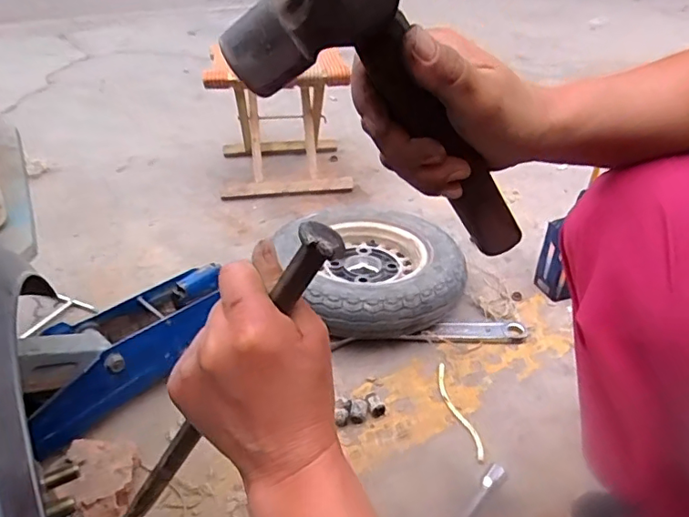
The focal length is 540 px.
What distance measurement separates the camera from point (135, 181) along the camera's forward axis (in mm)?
1302

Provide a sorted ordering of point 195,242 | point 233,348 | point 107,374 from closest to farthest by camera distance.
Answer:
point 233,348 < point 107,374 < point 195,242

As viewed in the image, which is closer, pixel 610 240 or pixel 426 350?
pixel 610 240

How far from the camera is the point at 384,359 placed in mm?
811

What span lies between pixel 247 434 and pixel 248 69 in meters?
0.174

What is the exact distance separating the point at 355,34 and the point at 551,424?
639 mm

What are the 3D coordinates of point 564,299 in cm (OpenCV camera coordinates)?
(37.2, 7.0, 90.6)

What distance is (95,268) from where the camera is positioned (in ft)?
3.271

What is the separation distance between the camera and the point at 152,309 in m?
0.759

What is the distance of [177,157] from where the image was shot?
137.4cm

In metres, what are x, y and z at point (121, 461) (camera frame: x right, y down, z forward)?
(-0.258, 0.236, 0.621)

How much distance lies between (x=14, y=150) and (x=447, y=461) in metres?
0.676

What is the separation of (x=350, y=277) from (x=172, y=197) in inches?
21.12

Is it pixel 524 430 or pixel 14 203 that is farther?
pixel 524 430

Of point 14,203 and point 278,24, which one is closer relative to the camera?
point 278,24

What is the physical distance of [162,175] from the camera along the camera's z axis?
1317 millimetres

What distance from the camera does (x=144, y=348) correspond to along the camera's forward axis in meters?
0.696

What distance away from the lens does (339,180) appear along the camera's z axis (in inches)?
47.90

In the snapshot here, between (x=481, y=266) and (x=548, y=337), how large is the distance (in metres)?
0.186

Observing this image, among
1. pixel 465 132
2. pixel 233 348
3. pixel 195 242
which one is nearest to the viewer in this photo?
pixel 233 348

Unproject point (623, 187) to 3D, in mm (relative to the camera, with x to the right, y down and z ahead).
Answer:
(195, -50, 375)

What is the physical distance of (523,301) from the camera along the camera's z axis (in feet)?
2.962

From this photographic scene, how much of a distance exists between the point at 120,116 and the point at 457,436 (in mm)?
1372
